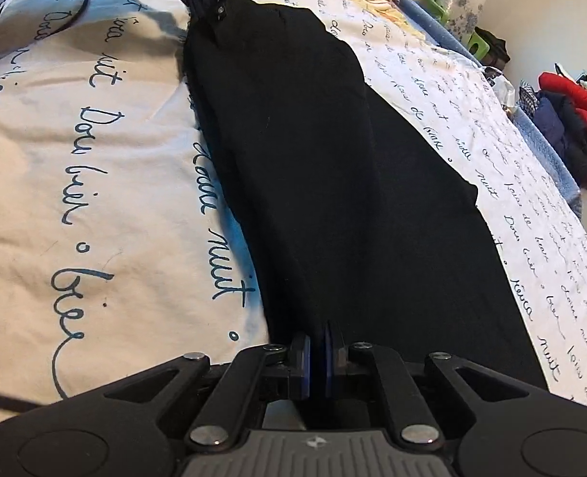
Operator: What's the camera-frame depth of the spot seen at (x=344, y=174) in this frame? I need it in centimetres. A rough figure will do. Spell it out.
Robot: Twenty-three centimetres
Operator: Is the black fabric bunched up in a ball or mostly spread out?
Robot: mostly spread out
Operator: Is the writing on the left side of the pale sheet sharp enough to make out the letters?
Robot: yes, fairly sharp
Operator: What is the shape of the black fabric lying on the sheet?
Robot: It is a long, uneven strip that is narrower at the far end and wider near the gripper.
